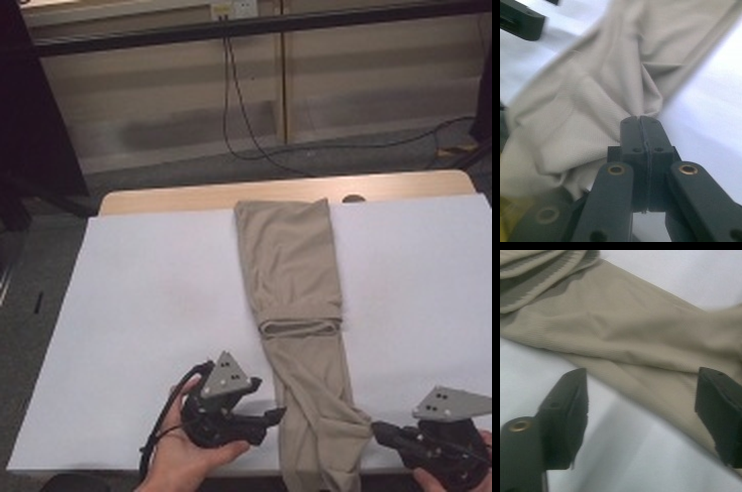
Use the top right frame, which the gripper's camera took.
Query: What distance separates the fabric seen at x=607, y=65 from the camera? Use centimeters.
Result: From the viewpoint of this photo, the fabric seen at x=607, y=65 is 17.8 cm away.
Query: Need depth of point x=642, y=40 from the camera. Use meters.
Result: The estimated depth of point x=642, y=40 from the camera is 0.186 m.
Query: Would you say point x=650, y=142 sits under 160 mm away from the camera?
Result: Yep
